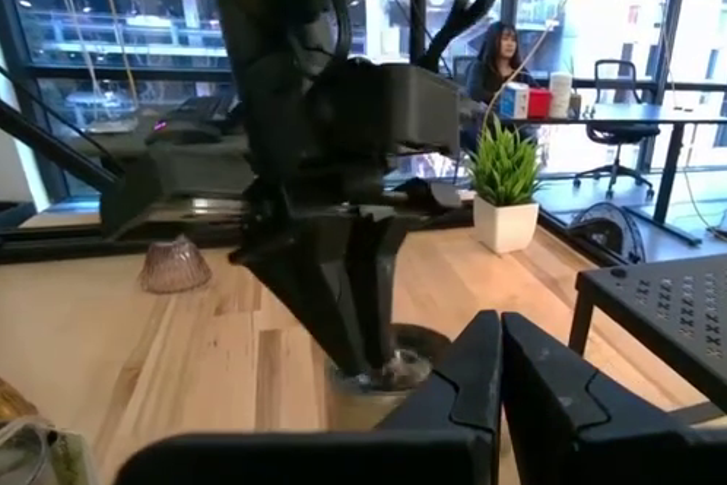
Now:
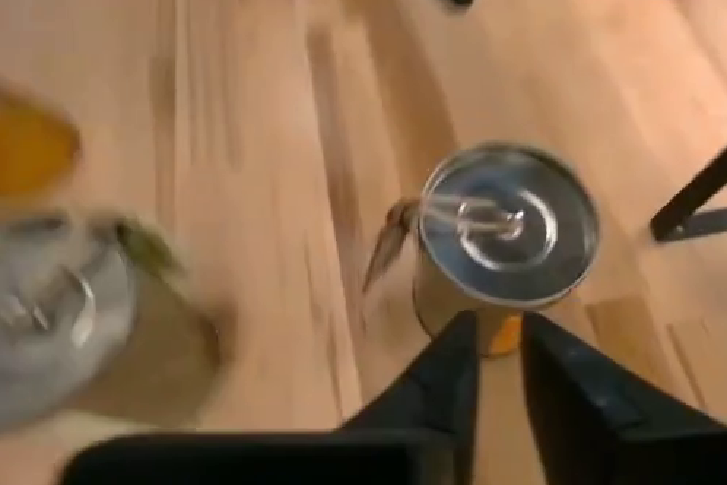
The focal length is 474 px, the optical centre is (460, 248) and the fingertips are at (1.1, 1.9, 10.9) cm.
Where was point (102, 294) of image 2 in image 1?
[7, 482]
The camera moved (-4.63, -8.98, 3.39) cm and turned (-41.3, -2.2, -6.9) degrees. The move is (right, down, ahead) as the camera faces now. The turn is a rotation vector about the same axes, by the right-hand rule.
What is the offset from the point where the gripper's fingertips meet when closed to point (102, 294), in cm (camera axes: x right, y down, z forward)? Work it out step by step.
Same point in image 1: (7, 482)
Lens distortion: small
With the camera's turn undone = (7, 482) rotated by (41.3, 2.2, 6.9) degrees = (53, 68)
Shift in y = 68 - 294 = -226 px
Pixels from centre = 68 - 248 = -180 px
Depth = (focal length * move down - pixels from centre * move ahead) / shift = (474 * (-8.98) - (-180) * 3.39) / (-226) = (-4256.52 - (-610.2)) / (-226) = -3646.32 / (-226) = 16.1 cm
Right of the camera ~ -12.3 cm
Down from the camera ~ 1.6 cm
Offset = (right, down, depth) - fingertips = (-12.3, 1.6, 16.1) - (1.1, 1.9, 10.9) = (-13.4, -0.3, 5.2) cm
Between the fingers? no
